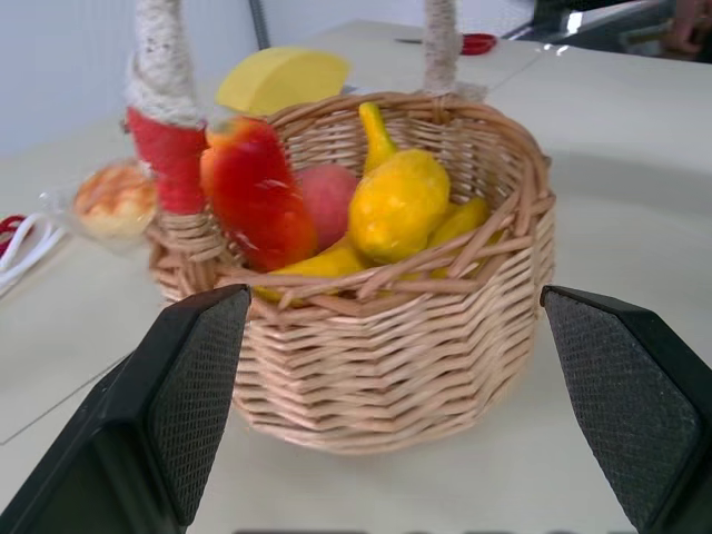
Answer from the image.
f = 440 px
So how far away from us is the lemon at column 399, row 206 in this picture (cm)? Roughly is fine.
20cm
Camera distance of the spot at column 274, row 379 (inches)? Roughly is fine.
7in
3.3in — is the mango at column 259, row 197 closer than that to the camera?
no
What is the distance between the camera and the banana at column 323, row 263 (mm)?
206mm
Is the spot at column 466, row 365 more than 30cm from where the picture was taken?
no
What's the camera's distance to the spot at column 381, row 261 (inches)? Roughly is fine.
8in
